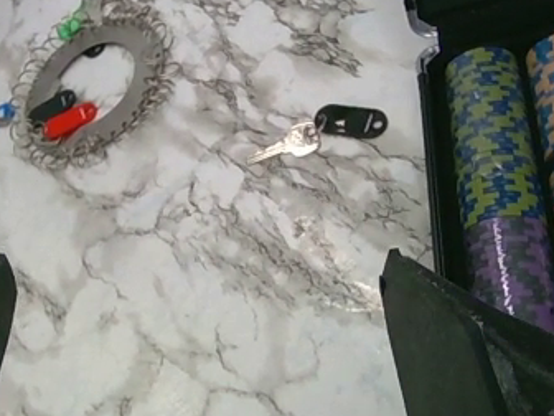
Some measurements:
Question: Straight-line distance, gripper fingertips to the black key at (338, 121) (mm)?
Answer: 293 mm

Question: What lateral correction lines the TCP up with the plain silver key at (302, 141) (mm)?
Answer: 60 mm right

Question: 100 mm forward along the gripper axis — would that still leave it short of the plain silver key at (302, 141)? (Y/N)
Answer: Y

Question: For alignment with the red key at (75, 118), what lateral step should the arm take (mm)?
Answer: 114 mm left

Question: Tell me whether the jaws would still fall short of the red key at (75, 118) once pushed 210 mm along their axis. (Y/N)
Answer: Y

